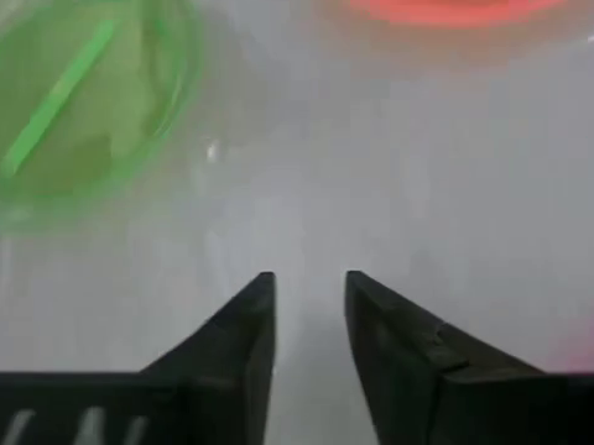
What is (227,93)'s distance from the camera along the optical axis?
7.45 inches

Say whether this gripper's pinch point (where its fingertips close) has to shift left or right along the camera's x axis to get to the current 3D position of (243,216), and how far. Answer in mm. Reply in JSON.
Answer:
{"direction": "left", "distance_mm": 27}

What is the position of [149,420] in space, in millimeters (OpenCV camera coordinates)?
(-13, 17, 34)

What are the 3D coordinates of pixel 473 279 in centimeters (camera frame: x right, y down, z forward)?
(6.5, 2.1, 15.2)

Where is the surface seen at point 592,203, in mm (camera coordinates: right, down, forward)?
(111, -7, 156)

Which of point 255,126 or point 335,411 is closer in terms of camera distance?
point 335,411

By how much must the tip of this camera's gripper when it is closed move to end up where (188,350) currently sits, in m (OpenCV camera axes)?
(-0.021, 0.001, -0.046)

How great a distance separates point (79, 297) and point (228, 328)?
12.6 centimetres

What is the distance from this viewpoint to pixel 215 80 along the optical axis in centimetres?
19.2

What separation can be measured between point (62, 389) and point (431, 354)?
5.1cm

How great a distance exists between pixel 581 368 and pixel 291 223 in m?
0.114

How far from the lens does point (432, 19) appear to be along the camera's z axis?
0.183 metres

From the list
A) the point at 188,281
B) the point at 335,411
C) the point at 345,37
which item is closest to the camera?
the point at 335,411

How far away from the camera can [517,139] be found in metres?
0.167

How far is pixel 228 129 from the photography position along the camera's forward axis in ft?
0.602

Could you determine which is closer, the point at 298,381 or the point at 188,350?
the point at 188,350

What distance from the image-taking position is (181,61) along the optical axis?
199 millimetres

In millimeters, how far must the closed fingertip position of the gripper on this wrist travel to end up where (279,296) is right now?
51

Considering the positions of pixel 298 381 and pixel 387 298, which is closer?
pixel 387 298

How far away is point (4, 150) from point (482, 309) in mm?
232

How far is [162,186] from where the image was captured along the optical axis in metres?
0.179

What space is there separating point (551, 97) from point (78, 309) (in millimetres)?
218

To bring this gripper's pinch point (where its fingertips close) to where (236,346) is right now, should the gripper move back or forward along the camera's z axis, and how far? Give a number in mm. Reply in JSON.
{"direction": "back", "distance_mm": 44}

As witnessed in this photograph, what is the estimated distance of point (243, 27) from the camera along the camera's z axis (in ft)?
0.656

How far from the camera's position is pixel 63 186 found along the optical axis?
0.185 meters

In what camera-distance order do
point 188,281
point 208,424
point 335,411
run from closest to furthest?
point 208,424 < point 335,411 < point 188,281

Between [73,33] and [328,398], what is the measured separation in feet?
0.740
